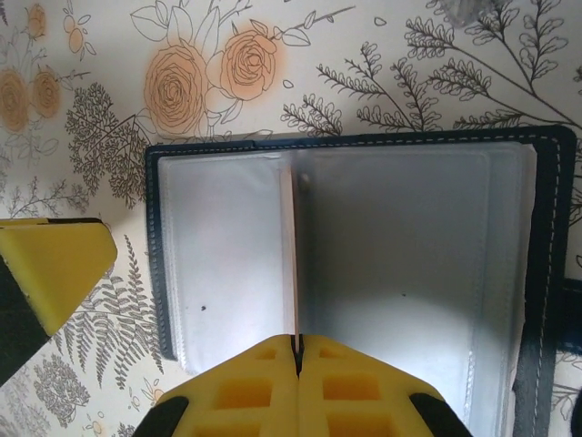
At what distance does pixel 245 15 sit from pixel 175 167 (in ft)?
0.227

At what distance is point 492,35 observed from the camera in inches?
3.93

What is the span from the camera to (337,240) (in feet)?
0.422

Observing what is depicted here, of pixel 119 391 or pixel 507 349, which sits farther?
pixel 119 391

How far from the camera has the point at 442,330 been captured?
117 mm

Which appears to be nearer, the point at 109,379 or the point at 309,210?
the point at 309,210

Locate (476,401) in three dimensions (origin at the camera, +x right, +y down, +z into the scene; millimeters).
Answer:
(60, 60, 116)

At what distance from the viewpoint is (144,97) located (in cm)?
17.0

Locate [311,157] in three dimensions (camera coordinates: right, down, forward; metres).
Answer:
(0.006, -0.022, 0.130)

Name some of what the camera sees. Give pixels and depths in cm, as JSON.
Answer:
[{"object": "orange-tan credit card", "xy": [295, 255], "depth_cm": 13.6}, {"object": "navy card holder", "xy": [409, 246], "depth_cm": 11.7}]

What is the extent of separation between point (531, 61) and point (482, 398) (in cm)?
10.3

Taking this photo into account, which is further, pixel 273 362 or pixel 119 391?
pixel 119 391

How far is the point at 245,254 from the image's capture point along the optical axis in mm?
147

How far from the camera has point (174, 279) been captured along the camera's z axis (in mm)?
170

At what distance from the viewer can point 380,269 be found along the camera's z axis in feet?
0.403

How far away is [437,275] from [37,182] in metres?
0.246

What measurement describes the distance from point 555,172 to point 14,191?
30.6 cm

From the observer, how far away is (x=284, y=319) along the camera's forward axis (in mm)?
141
